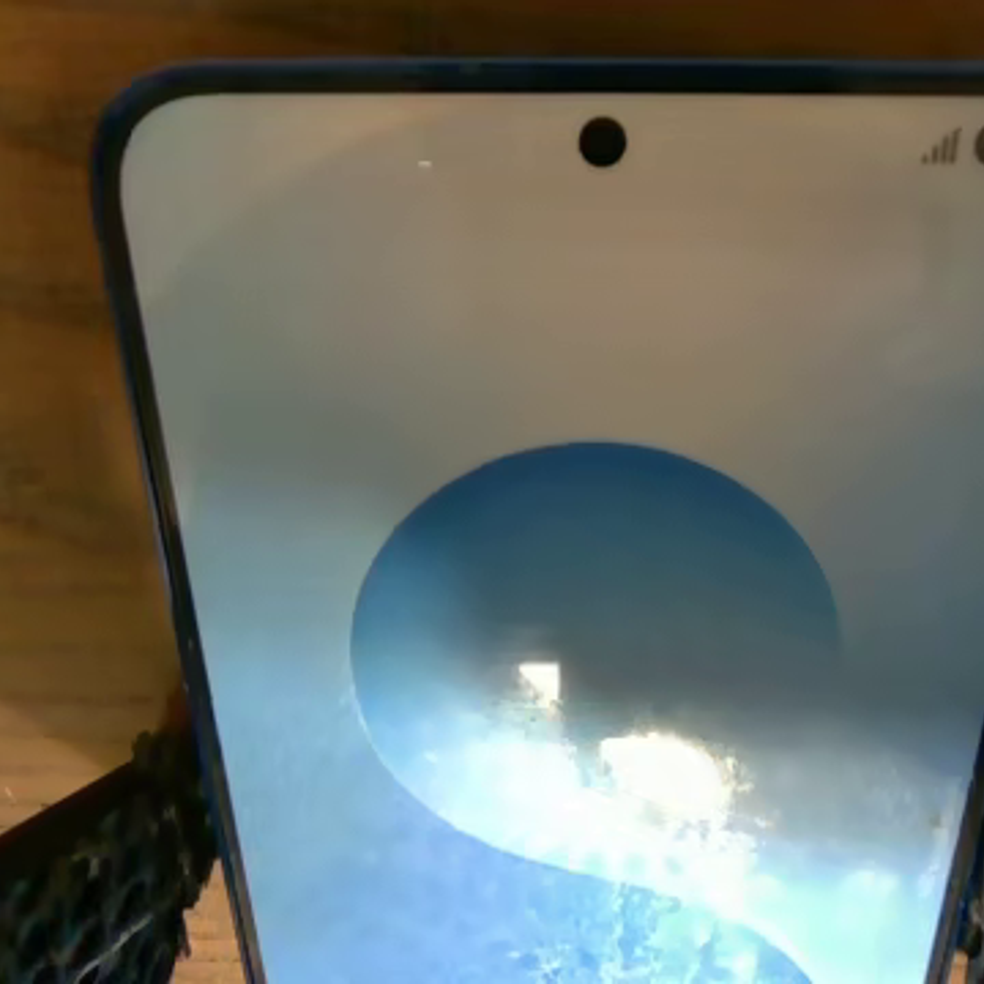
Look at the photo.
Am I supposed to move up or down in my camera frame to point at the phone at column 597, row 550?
Up.
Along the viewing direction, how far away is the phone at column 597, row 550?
7 cm.
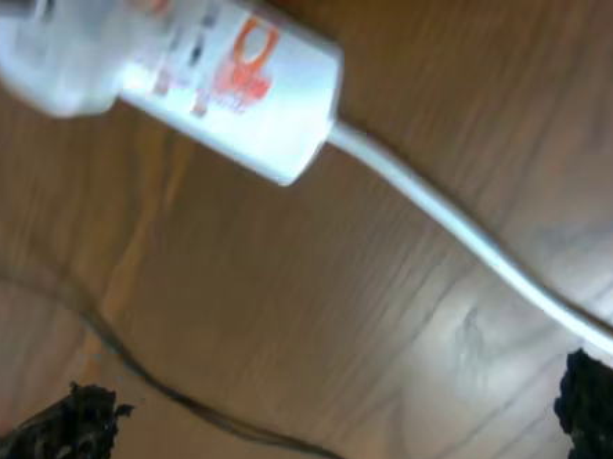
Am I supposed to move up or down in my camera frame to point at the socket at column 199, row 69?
Up.
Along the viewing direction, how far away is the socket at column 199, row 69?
21 cm.
